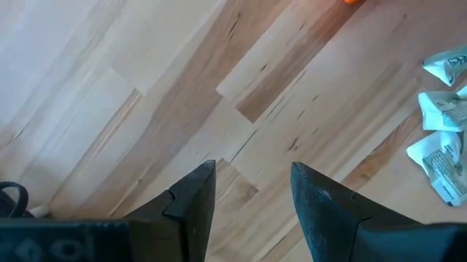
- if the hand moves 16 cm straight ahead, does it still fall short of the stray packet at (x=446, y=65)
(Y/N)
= N
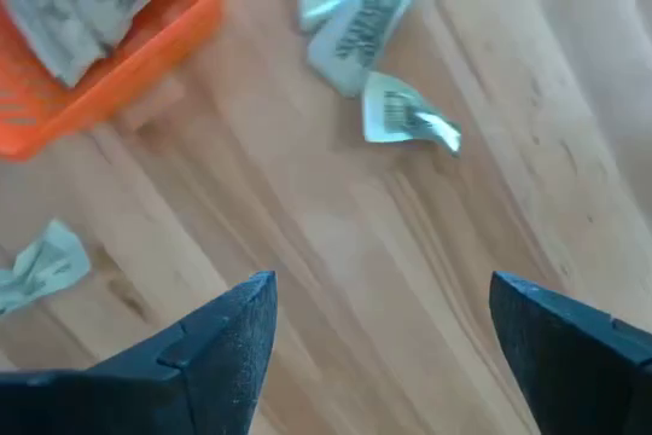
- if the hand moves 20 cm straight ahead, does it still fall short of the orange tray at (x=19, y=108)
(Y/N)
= N
